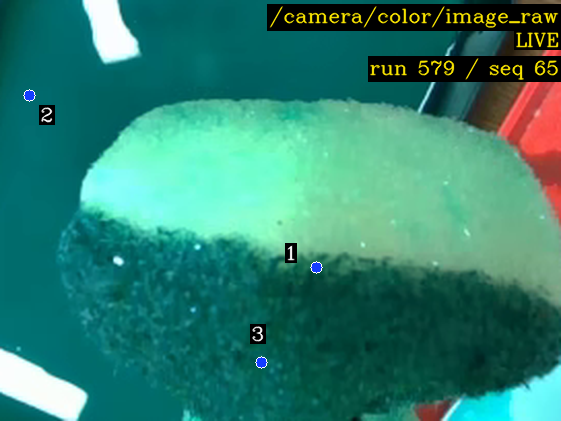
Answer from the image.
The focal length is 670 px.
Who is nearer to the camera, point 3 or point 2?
point 3
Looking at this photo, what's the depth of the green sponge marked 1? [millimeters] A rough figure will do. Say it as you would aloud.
fifty-nine millimetres
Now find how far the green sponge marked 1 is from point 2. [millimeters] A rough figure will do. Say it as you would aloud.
two hundred thirty-six millimetres
